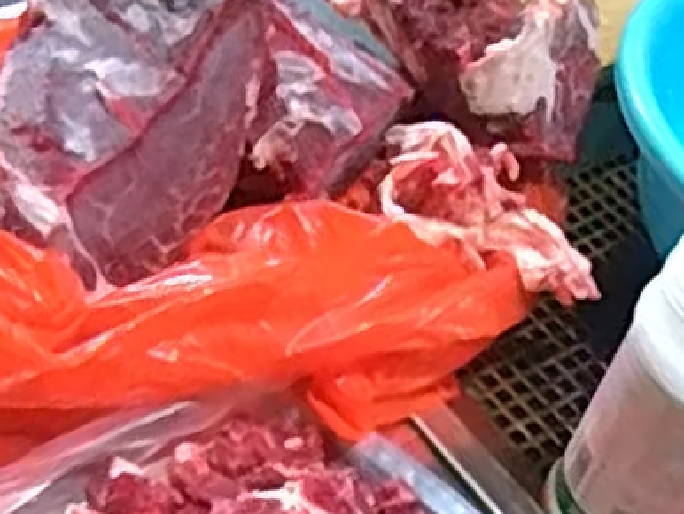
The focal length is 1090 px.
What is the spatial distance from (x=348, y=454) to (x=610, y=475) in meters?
0.107

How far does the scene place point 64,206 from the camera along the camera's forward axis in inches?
17.18

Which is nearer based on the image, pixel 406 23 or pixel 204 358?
pixel 204 358

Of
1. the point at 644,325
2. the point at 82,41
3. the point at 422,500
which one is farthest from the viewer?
the point at 82,41

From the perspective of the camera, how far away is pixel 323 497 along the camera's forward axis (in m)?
0.417

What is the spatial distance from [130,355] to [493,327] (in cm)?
16.0

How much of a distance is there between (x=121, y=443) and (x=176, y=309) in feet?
0.212

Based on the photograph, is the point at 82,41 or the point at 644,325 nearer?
the point at 644,325

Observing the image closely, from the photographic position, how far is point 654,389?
40.7 centimetres

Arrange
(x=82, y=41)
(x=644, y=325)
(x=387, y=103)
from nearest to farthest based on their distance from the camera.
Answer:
(x=644, y=325) → (x=82, y=41) → (x=387, y=103)

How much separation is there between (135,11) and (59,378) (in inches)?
6.80

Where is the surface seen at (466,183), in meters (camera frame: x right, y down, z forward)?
(0.058, -0.034, 0.509)

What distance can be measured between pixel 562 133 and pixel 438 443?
18.2 cm

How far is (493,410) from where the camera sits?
0.530 meters

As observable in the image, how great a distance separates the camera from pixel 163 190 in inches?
18.27

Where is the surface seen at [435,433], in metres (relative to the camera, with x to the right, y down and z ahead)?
(0.042, 0.079, 0.494)

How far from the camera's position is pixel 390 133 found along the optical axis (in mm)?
566

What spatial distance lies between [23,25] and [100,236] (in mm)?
134

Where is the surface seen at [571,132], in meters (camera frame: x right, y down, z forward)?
(0.120, -0.065, 0.577)

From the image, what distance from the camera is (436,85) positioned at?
1.831 feet

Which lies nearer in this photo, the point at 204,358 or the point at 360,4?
the point at 204,358

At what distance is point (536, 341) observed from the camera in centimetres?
56.4

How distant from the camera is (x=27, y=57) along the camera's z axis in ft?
1.679
